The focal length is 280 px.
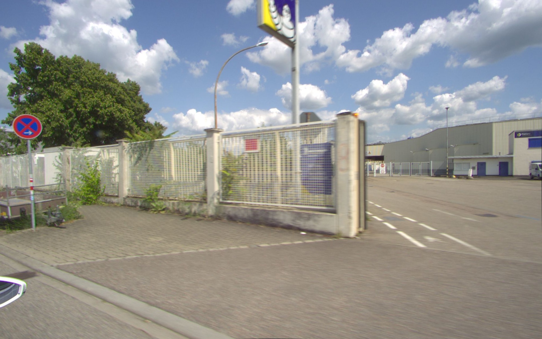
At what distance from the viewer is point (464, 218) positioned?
854 cm

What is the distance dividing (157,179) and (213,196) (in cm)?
284

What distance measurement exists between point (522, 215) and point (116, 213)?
13304 mm

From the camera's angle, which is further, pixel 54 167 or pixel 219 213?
pixel 54 167

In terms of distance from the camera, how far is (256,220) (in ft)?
23.1

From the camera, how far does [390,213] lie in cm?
936

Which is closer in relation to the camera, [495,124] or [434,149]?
[495,124]

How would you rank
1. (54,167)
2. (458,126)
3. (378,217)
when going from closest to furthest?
(378,217) < (54,167) < (458,126)

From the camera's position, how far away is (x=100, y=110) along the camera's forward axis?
24179 mm

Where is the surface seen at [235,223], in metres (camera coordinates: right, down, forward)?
(-0.93, 1.22, 7.18)

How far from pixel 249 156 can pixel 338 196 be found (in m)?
2.70

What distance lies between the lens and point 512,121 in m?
48.4

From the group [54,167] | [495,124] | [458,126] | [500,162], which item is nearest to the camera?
[54,167]

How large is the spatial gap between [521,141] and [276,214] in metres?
46.8

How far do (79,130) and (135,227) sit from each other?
22.7m

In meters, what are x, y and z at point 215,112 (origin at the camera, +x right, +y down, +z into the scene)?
(-2.85, -3.04, 14.17)

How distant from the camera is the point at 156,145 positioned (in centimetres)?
946

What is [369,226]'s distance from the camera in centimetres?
696

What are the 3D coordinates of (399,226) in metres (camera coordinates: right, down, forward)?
(3.23, 1.26, 7.02)

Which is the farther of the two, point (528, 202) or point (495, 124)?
point (495, 124)

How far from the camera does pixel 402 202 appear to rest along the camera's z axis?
12.9 m

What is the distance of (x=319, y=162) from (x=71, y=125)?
25878 mm

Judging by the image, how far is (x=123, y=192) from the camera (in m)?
10.3
